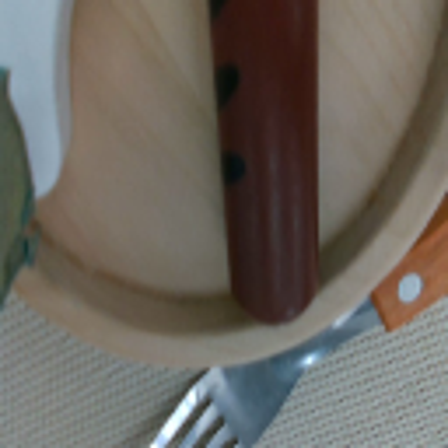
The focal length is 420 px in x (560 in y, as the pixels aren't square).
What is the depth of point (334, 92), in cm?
8.6
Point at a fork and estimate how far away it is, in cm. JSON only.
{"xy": [236, 411], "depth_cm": 11.5}
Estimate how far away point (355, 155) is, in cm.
9.0
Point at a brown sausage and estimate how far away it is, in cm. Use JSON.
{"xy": [267, 159], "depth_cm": 7.8}
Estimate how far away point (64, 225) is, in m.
0.09
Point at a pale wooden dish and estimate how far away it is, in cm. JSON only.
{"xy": [124, 264], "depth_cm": 9.5}
